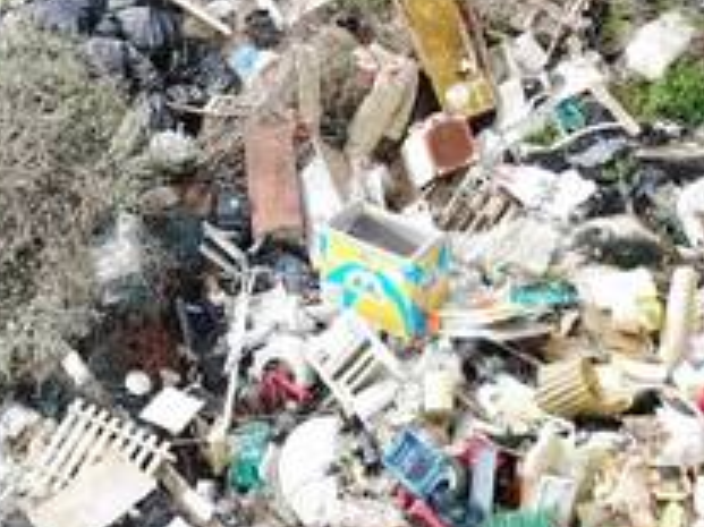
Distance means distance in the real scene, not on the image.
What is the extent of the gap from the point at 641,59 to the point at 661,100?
0.37 metres

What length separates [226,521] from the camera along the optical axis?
8.82 m

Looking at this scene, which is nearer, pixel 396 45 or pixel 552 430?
pixel 552 430

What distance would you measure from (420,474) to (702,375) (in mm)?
1628

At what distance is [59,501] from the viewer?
877cm

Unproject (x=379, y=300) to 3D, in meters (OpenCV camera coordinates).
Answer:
(0.15, 0.21, 8.91)

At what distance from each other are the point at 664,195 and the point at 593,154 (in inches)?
20.4

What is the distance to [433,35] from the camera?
1048 centimetres

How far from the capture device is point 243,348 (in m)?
9.47

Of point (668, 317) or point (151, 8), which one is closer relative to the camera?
point (668, 317)

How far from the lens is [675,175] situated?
9857 millimetres

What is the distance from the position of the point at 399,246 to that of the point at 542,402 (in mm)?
1175

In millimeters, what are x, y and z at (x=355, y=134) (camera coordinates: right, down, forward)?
(23, -831, 10200)

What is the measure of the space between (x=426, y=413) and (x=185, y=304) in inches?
73.1

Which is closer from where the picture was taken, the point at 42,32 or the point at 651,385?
the point at 651,385

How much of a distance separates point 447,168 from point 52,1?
2985 millimetres

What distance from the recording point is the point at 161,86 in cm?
1060

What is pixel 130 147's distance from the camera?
992cm

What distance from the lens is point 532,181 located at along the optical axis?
978 centimetres

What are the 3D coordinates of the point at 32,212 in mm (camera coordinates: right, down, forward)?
(-1920, -308, 9573)

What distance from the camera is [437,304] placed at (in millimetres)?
8983
